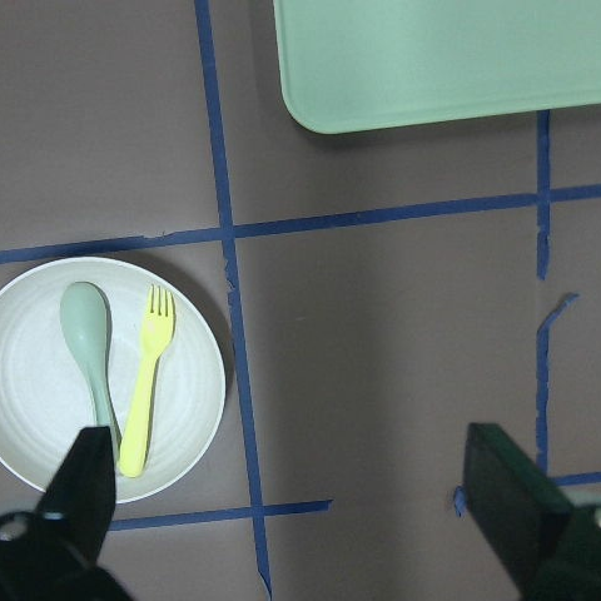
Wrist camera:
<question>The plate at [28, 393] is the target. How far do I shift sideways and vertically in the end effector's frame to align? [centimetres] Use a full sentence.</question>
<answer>To center the plate at [28, 393] on the tool axis, the gripper moves 19.2 centimetres to the left and 10.0 centimetres down.</answer>
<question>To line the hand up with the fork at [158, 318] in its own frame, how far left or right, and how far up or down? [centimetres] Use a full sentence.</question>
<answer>The in-plane displacement from the gripper axis to the fork at [158, 318] amounts to 8.4 centimetres to the left and 3.6 centimetres down.</answer>
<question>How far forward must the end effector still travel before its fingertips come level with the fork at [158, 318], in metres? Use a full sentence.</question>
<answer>The fork at [158, 318] lies ahead of the gripper tips, along the gripper axis, by 0.283 metres.</answer>
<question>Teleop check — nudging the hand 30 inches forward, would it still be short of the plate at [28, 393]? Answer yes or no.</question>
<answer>no</answer>
